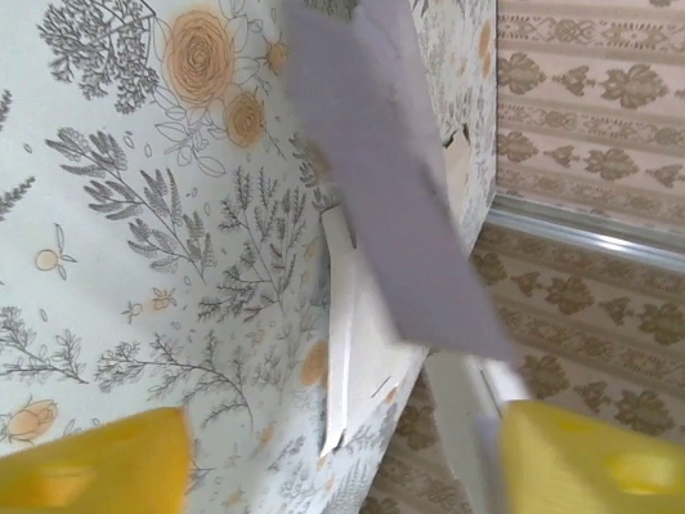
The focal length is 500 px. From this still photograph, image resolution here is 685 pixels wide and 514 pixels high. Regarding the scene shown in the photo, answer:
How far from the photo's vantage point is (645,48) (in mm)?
546

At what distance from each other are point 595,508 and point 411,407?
74.1 centimetres

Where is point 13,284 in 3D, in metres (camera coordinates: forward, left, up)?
(0.170, 0.114, -0.009)

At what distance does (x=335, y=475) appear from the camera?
538 mm

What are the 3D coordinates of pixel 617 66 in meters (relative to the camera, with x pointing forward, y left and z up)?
(0.578, -0.320, 0.222)

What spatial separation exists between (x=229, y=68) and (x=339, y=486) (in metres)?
0.474

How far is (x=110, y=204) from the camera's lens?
19.6cm

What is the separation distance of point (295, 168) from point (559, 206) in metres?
0.665

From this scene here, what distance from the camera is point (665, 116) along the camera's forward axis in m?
0.607

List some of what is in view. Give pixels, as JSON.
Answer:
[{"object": "paper box", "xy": [389, 193]}]

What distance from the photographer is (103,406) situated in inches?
8.78

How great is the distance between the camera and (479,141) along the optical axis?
0.665 metres

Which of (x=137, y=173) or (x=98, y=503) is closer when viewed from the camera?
(x=98, y=503)

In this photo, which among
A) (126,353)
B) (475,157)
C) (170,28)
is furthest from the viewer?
(475,157)

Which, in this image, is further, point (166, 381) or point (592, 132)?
point (592, 132)

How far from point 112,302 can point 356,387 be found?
0.294 m

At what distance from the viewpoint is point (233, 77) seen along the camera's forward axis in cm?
23.5

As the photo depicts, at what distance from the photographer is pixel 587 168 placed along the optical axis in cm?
73.6
